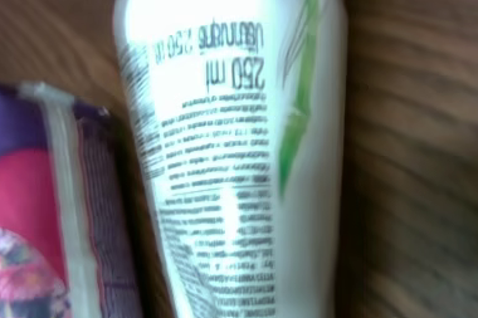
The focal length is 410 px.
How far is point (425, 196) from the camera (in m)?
0.09
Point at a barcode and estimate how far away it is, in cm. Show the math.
Pixel: (133, 57)
Opposite edges: (132, 45), (153, 178)
Size in the image = sqrt((153 - 132)**2 + (178 - 45)**2) = 135 px
Actual size ~ 2.6 cm
Distance from the camera = focal length * actual size / size in the image = 410 * 2.6 / 135 = 7.9 cm
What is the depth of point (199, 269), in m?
0.07
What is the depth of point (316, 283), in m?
0.07
